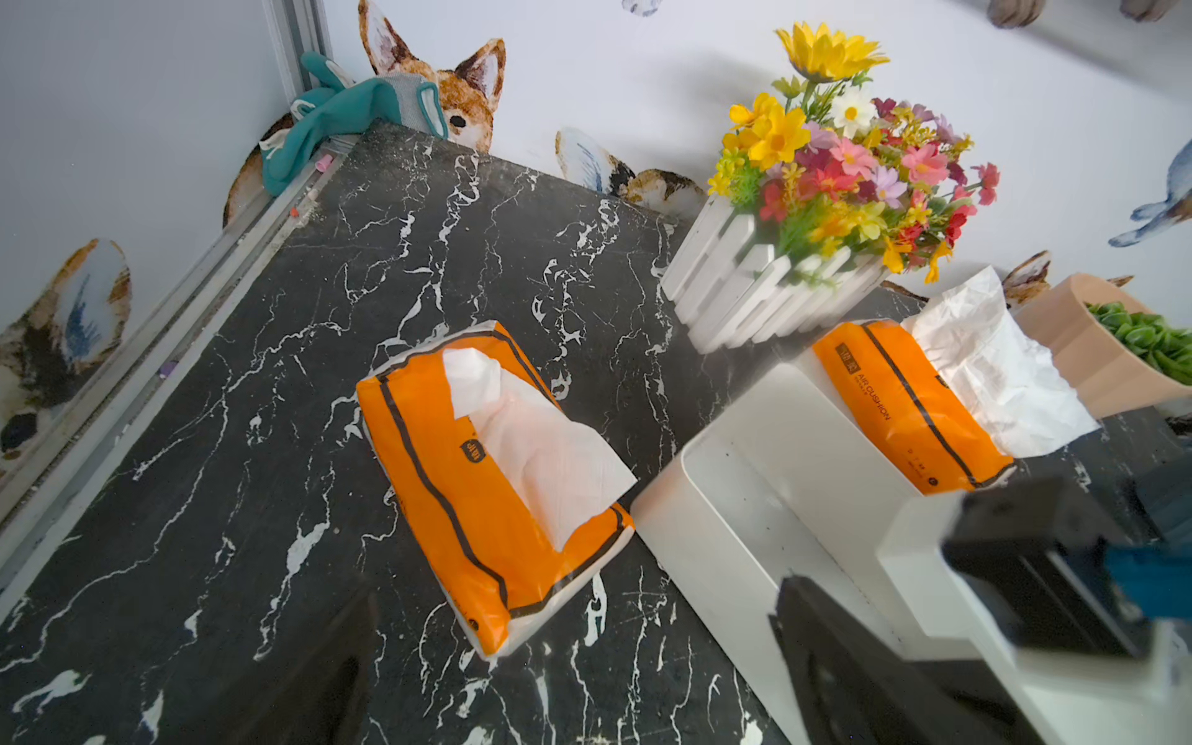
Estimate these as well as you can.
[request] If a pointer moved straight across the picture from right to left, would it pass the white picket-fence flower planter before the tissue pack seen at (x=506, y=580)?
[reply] yes
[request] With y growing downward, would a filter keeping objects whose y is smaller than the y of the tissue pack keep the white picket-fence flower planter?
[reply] yes
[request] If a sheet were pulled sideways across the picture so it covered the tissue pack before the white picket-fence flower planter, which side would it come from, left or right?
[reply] left
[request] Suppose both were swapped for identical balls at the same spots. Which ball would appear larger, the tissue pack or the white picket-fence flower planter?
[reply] the tissue pack
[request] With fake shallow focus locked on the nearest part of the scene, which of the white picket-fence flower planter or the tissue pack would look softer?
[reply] the white picket-fence flower planter
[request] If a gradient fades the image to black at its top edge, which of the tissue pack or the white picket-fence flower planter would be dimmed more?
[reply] the white picket-fence flower planter
